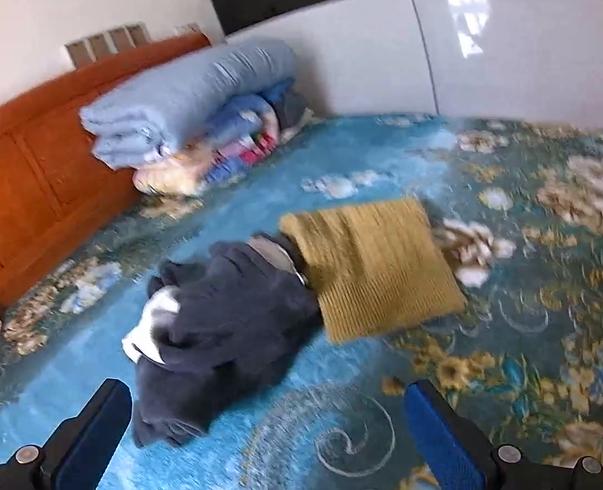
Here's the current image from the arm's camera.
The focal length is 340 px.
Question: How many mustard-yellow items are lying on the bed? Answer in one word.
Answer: One

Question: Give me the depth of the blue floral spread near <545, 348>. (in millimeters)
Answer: 309

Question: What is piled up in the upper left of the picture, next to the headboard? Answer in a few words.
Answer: A stack of folded bedding

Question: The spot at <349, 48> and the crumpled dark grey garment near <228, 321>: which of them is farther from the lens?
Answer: spot at <349, 48>

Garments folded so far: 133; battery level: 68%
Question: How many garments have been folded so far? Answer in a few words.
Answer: 133 garments

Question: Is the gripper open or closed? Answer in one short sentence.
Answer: The gripper is open.

